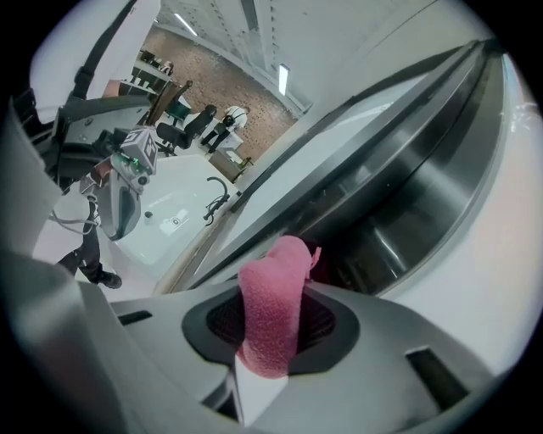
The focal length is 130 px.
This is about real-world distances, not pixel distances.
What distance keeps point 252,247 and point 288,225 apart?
7.5 cm

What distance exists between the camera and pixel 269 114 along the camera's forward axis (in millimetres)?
2953

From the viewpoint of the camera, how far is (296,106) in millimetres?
2680

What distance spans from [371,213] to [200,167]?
1746mm

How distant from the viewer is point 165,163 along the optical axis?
0.914 m

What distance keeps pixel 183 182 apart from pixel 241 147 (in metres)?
2.515

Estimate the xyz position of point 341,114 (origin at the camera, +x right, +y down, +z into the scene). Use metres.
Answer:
(0.839, -1.195, 1.231)

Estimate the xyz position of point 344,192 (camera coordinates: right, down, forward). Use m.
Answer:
(0.079, -0.022, 0.131)

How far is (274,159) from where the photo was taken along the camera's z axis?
2.423 m

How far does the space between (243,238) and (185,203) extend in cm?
147.4

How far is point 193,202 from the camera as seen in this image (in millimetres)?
1451

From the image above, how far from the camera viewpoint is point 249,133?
125.99 inches

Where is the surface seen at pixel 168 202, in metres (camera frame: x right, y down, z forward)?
(-1.120, -0.113, 1.159)

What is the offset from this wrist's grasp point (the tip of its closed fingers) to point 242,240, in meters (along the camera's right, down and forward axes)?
(-0.050, -0.002, 0.126)

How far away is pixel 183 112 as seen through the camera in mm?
2677

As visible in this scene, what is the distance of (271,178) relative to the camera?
1493 millimetres

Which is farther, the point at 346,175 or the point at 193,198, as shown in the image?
the point at 193,198

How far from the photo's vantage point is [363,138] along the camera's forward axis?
143 millimetres

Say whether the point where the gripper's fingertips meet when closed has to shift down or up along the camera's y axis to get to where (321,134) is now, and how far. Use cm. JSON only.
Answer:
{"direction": "up", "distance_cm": 83.9}

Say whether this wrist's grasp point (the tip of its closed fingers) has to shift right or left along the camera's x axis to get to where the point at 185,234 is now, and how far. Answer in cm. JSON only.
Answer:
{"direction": "left", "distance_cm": 53.3}

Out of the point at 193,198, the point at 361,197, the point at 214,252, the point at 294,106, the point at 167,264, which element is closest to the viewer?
the point at 361,197

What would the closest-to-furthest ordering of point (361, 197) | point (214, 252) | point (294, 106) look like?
1. point (361, 197)
2. point (214, 252)
3. point (294, 106)

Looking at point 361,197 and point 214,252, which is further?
point 214,252

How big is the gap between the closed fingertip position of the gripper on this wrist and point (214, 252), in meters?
1.140

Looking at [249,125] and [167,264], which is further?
[249,125]

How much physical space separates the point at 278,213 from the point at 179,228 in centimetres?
131.9

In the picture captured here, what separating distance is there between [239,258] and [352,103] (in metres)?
2.027
